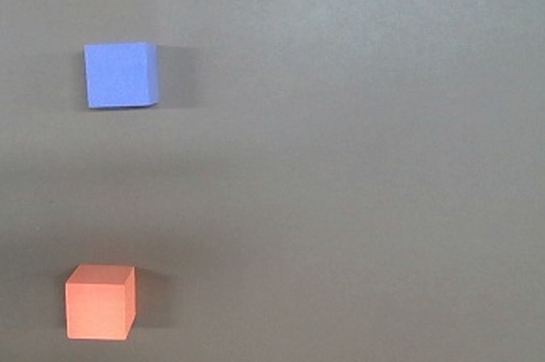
[INFO] the orange block at (x=100, y=289) grasp width: 7.1 cm
[INFO] the blue block at (x=121, y=70) aperture needed: 6.8 cm
[INFO] range to the blue block at (x=121, y=70): 58.1 cm
[INFO] 3D dist the blue block at (x=121, y=70) to the orange block at (x=100, y=289): 22.5 cm
[INFO] the orange block at (x=100, y=289) range from camera: 62.3 cm
